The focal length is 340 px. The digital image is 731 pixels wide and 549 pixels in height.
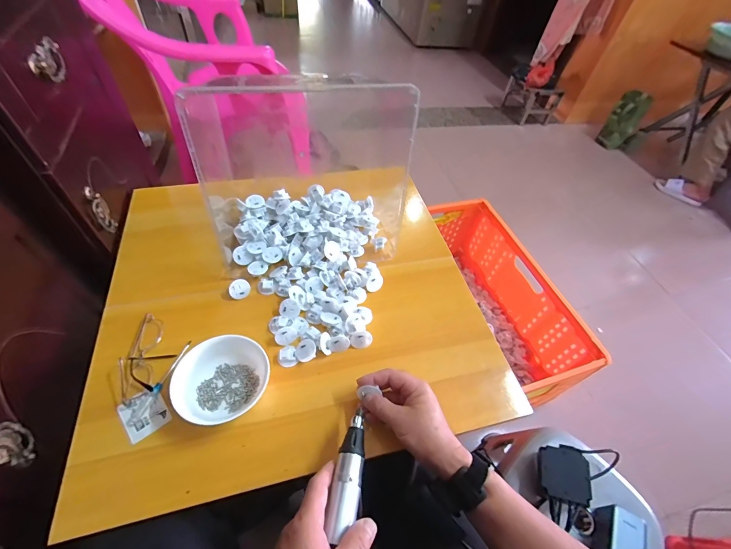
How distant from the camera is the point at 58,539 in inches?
13.73

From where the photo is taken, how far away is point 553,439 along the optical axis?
24.93 inches

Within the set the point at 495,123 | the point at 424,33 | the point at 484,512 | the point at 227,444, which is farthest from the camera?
the point at 424,33

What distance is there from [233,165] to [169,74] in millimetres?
820

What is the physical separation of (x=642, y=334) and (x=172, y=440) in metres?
1.644

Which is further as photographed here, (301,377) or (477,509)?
(301,377)

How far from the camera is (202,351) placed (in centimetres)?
44.5

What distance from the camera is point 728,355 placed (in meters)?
1.187

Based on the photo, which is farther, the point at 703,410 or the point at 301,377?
the point at 703,410

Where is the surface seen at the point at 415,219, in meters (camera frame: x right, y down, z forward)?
(0.099, -0.108, 0.662)

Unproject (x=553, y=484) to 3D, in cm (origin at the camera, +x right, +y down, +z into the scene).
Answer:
(31.1, 34.6, 55.6)

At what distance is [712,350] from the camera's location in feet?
3.951

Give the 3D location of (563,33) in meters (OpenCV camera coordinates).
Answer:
(1.058, -1.284, 1.798)

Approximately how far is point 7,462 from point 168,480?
0.169 m

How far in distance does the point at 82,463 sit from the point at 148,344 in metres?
0.153

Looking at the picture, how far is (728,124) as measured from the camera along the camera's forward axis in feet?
4.835

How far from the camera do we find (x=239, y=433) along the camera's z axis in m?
0.425

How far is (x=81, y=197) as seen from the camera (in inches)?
20.28

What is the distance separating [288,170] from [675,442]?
1.363 meters

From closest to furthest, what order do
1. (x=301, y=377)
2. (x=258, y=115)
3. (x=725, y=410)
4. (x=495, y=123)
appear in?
(x=301, y=377), (x=258, y=115), (x=725, y=410), (x=495, y=123)

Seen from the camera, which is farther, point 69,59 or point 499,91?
point 499,91

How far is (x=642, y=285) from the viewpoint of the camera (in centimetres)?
139.9

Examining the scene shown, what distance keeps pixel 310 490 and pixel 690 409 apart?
1656mm
